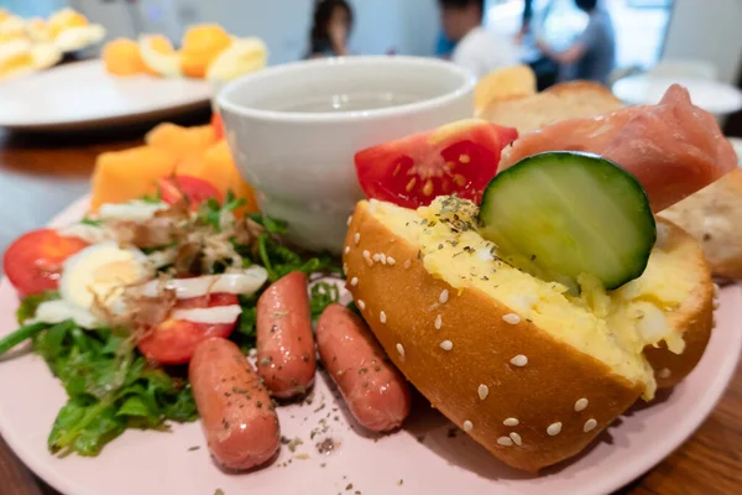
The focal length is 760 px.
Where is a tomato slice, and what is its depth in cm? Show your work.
Position in the image: (434, 163)
Opposite edges: (359, 181), (517, 135)
Span in the image = √((517 - 359)² + (181 - 135)²) = 165 px
Real span ≈ 5.2 cm
Depth = focal length × real span / span in the image = 760 × 5.2 / 165 = 24.0 cm
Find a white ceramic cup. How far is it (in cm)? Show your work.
Position in the image: (332, 136)
Opposite edges: (243, 173), (458, 67)
Span in the image = √((458 - 243)² + (173 - 67)²) = 240 px
Real span ≈ 8.4 cm
Depth = focal length × real span / span in the image = 760 × 8.4 / 240 = 26.6 cm
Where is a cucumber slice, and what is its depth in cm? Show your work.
Position in the image: (570, 219)
Opposite edges: (482, 198), (656, 239)
Span in the image = √((656 - 482)² + (239 - 198)²) = 179 px
Real span ≈ 4.3 cm
Depth = focal length × real span / span in the image = 760 × 4.3 / 179 = 18.3 cm
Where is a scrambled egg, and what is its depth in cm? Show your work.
Position in the image: (552, 301)
Opposite edges: (371, 207), (683, 343)
Span in the image = √((683 - 371)² + (343 - 207)²) = 340 px
Real span ≈ 8.6 cm
Depth = focal length × real span / span in the image = 760 × 8.6 / 340 = 19.2 cm
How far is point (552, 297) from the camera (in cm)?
18.5
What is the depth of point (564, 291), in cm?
18.7
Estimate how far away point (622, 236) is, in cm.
18.0
